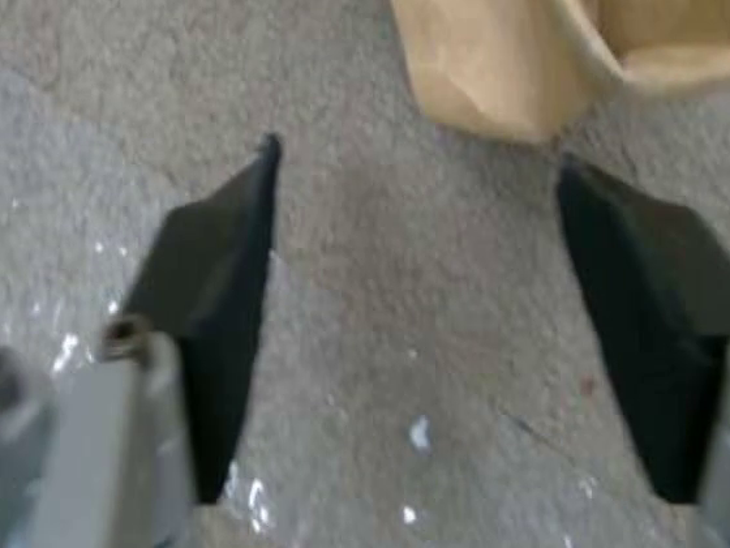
[INFO] sensor-to-point column 331, row 235 distance: 0.160 metres.
[INFO] point column 29, row 132 distance from viewpoint: 0.161 metres.
[INFO] point column 308, row 311 distance from viewpoint: 0.158 metres.
[INFO] range to point column 269, row 501: 0.153 metres.
[INFO] point column 416, row 189 camera depth: 0.162 metres.
[INFO] point column 65, row 218 depth (from camera): 0.159 metres.
